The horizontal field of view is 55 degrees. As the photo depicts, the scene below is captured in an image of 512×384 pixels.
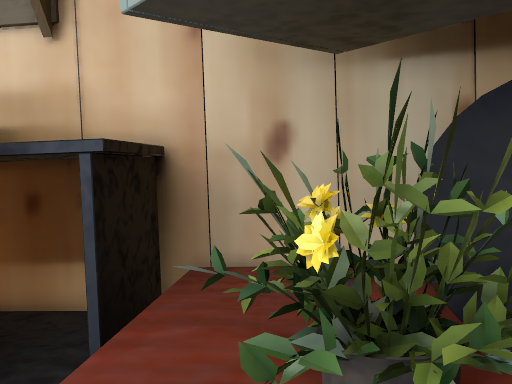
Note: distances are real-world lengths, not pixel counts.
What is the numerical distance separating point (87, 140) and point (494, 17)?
2.510ft

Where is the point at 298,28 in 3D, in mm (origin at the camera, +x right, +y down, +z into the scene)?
(59, -226, 680)

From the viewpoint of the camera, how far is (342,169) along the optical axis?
1.349 feet

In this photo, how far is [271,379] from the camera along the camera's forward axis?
25.2 centimetres

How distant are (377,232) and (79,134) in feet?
2.10

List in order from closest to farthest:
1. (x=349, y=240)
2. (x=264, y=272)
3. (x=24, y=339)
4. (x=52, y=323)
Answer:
(x=349, y=240) → (x=264, y=272) → (x=24, y=339) → (x=52, y=323)

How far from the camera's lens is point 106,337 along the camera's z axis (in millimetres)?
744

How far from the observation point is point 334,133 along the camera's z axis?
3.168 feet

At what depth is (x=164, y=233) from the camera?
1.01 metres

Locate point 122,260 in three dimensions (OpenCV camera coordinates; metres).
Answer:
(-0.222, 0.114, 0.815)

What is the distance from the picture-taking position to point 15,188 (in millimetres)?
1046

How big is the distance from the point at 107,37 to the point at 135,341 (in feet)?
2.20

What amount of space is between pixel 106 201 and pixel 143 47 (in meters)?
0.39

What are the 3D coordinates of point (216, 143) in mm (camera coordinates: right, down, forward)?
(-80, -98, 993)

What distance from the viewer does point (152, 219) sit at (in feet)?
3.20

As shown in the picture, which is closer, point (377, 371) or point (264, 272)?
point (377, 371)

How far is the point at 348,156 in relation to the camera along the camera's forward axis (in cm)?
96.6

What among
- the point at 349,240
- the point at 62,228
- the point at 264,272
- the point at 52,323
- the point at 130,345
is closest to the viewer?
the point at 349,240

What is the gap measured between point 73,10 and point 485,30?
0.81 m

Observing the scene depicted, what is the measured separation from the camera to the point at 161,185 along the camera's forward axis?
1010 mm

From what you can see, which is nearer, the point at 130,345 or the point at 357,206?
the point at 130,345

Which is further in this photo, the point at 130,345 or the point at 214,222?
the point at 214,222

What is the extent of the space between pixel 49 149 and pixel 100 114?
1.035 feet
